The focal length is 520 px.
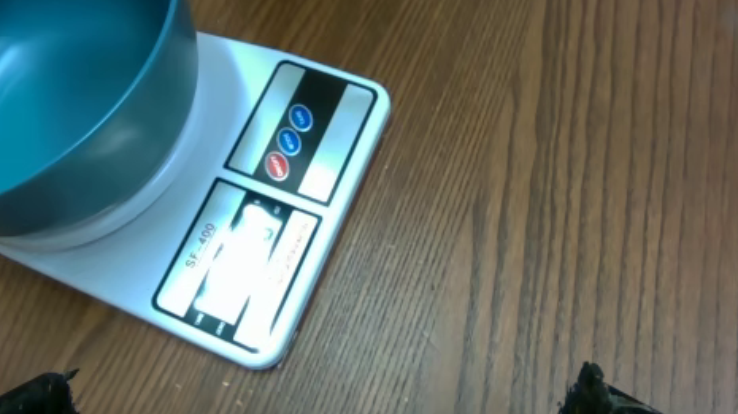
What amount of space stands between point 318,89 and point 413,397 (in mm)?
155

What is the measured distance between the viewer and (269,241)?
0.233m

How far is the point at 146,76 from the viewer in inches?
6.72

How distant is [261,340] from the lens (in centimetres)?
21.7

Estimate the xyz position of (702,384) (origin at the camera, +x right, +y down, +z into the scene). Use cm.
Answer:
(13.3, 7.1, 21.3)

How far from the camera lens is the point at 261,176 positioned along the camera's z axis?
245mm

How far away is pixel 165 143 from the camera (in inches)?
8.17

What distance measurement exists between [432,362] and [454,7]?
20.0cm

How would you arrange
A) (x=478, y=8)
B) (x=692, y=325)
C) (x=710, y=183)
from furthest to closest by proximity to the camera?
(x=478, y=8) > (x=710, y=183) > (x=692, y=325)

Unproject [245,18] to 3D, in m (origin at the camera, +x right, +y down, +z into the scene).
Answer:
(-0.077, -0.116, 0.315)

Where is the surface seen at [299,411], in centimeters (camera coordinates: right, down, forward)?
(-3.0, 8.9, 21.8)

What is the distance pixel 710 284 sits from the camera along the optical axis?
22.9 cm

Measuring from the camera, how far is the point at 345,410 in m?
0.217

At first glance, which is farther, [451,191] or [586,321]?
[451,191]

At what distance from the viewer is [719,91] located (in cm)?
26.7

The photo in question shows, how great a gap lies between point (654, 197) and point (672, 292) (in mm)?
45

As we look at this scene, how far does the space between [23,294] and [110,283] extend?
0.067m

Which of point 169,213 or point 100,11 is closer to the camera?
point 169,213

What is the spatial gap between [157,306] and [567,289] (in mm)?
181

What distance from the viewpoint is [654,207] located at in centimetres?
24.5

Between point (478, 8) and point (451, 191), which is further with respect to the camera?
point (478, 8)

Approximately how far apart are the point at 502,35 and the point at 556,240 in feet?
0.397

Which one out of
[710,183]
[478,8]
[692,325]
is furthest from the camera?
[478,8]
